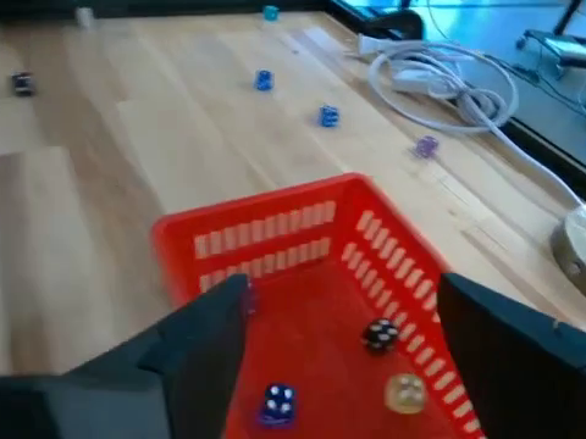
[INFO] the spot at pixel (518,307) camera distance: 0.079 m
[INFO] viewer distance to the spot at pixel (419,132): 0.363 m
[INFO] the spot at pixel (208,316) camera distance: 0.079 m
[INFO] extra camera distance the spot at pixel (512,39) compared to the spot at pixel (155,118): 2.817 m
